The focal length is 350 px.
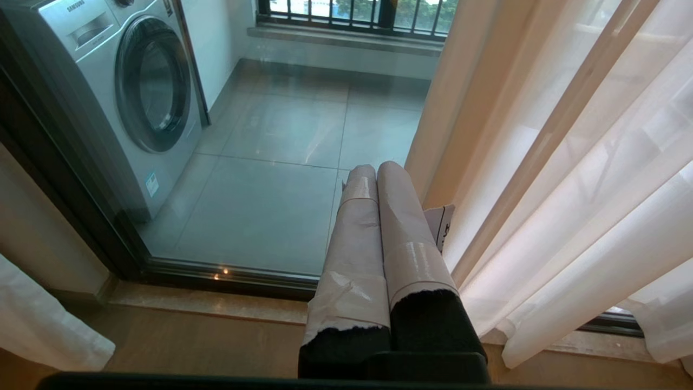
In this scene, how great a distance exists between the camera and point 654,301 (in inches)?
44.08

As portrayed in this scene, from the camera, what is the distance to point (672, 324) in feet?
3.518

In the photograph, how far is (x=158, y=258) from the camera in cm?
124.3

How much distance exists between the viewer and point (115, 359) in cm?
103.6

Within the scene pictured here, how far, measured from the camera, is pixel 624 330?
116.8 cm

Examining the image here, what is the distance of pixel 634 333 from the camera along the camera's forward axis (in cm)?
116.4

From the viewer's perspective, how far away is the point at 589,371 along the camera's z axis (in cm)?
108.7
